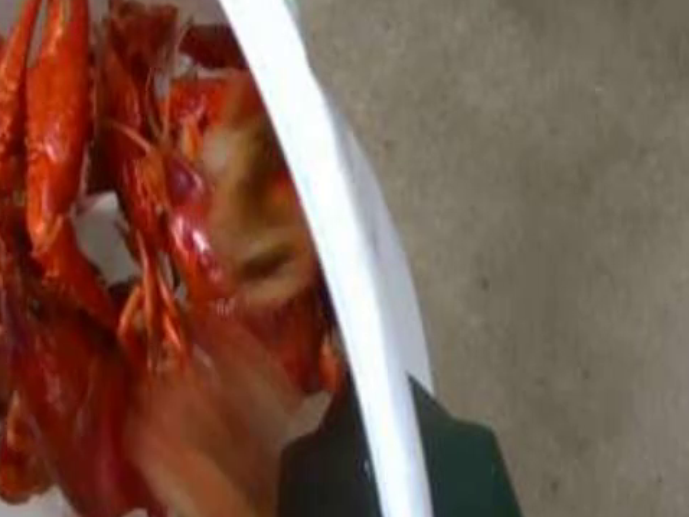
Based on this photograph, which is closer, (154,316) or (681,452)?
(154,316)

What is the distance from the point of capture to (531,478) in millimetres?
772

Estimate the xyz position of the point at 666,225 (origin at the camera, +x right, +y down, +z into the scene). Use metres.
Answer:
(0.320, -0.023, 0.717)

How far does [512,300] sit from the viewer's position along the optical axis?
0.779 m

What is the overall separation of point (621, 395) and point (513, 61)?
28.9 cm

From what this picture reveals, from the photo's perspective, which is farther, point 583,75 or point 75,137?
point 583,75

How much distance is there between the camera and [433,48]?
82.1 cm

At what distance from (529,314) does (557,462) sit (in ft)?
0.410

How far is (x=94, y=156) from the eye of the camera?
0.167 meters

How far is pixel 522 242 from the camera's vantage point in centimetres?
77.5

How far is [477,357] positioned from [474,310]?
0.132ft

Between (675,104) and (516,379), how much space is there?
260 millimetres

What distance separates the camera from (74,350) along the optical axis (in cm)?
16.7

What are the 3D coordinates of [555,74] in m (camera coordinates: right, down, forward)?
(0.221, -0.143, 0.765)

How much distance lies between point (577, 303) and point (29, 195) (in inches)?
26.35

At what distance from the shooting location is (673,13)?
72.1 centimetres

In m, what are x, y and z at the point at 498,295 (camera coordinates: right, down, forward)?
(0.169, 0.033, 0.786)

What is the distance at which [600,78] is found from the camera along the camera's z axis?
0.747 m

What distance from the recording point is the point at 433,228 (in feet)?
2.687

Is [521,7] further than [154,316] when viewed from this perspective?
Yes

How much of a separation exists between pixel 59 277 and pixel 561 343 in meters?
0.668
